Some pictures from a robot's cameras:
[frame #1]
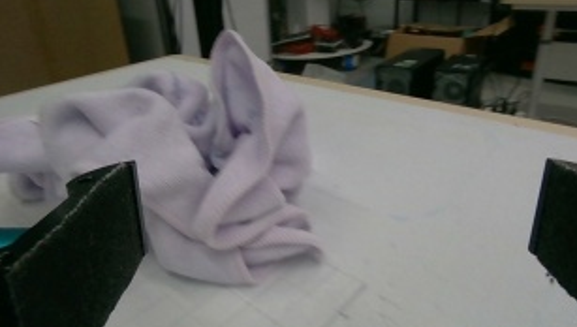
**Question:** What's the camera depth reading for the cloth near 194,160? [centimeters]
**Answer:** 22.4

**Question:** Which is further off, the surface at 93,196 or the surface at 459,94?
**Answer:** surface at 459,94

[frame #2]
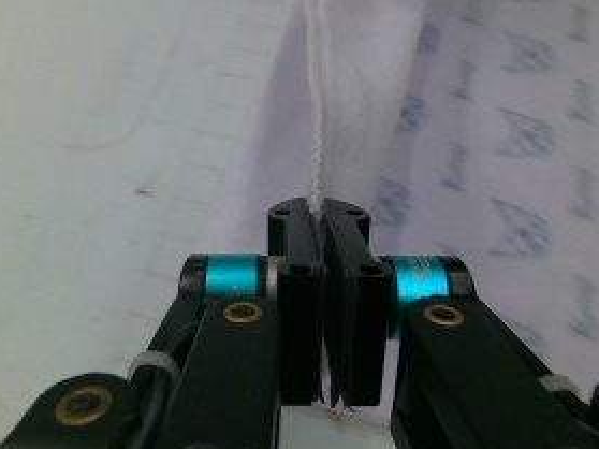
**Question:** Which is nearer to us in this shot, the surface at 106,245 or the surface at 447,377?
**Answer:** surface at 447,377

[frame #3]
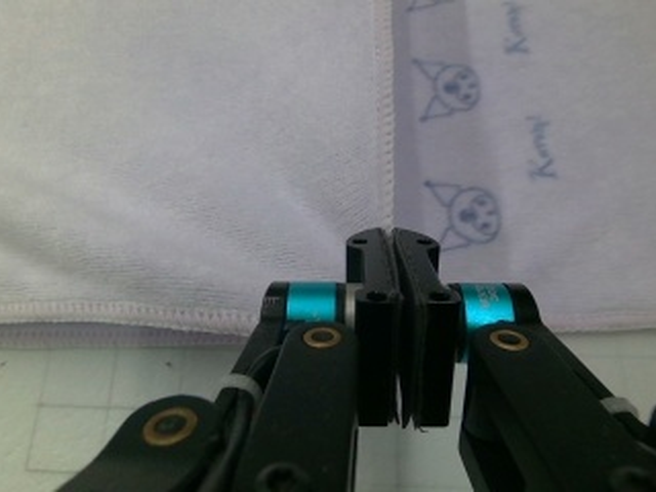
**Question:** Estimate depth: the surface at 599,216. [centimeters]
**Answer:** 15.2

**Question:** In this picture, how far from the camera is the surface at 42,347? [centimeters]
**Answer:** 15.7

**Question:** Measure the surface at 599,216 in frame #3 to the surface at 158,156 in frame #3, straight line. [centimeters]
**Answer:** 16.5

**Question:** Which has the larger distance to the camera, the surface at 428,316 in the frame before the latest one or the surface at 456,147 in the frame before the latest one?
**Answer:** surface at 456,147 in the frame before the latest one

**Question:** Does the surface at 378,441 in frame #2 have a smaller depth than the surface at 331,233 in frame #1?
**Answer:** yep

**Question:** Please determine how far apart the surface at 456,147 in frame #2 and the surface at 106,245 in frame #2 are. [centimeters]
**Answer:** 17.5

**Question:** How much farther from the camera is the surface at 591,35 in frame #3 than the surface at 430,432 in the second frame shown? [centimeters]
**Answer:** 10.5

